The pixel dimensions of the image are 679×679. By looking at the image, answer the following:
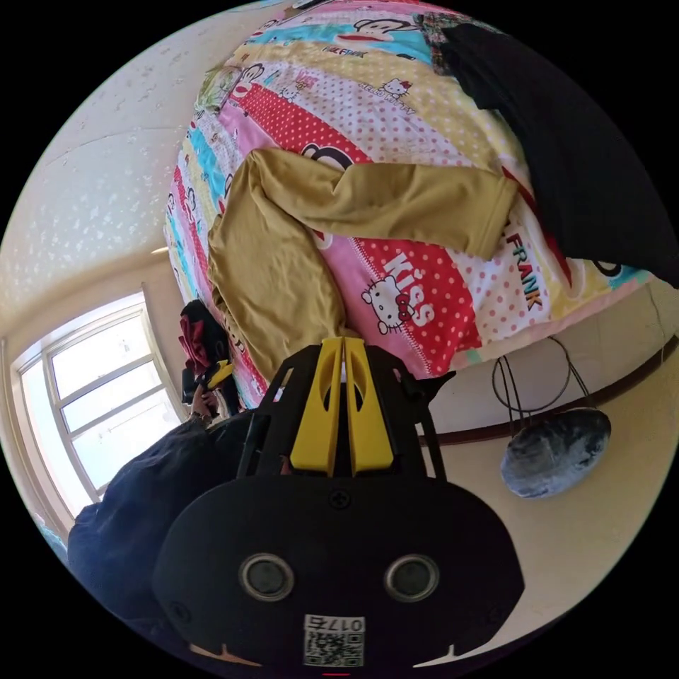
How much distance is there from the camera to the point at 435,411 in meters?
0.926

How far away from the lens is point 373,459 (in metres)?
0.059

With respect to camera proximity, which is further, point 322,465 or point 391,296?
point 391,296

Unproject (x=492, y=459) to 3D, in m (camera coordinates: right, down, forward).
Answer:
(0.677, 0.497, 0.627)

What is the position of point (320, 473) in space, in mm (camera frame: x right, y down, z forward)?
(-6, 42, 58)

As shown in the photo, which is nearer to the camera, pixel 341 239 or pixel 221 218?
pixel 341 239

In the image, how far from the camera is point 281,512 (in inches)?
1.58

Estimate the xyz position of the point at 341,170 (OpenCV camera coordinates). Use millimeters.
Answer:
(3, -267, 229)

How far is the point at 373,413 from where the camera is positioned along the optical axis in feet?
0.244

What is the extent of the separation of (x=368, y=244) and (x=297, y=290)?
0.548 ft

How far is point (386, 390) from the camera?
0.272ft

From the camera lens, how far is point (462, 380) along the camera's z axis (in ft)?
2.577

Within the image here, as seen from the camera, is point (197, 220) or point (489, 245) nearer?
point (489, 245)

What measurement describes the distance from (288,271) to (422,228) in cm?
25.6

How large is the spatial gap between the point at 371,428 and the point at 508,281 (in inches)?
8.72

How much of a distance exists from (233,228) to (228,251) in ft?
0.230

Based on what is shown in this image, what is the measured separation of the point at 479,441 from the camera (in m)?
0.745

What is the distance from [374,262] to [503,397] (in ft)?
2.821

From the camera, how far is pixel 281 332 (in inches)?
16.97

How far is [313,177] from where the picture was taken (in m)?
0.251

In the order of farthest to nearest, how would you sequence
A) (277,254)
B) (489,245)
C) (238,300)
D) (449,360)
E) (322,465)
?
(238,300) → (277,254) → (449,360) → (489,245) → (322,465)

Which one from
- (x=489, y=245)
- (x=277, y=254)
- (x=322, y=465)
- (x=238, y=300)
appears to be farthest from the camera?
(x=238, y=300)
